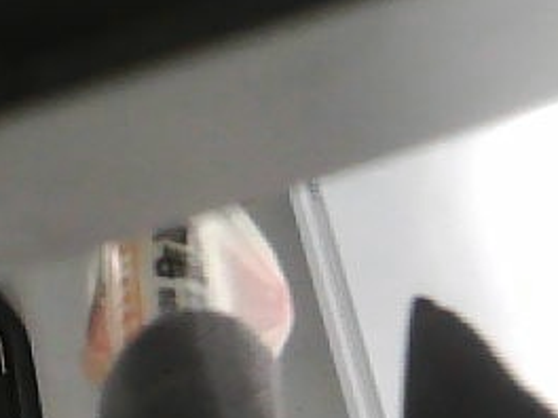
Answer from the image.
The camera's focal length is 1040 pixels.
the depth at the point at x=428, y=385? Report lengths in mm. Answer: 110
the depth at the point at x=506, y=216? Report lengths in mm. Answer: 382
the depth at the point at x=178, y=385? Report lengths in mm. Answer: 123
the depth at the point at x=56, y=140? Report lengths in mm. Answer: 98
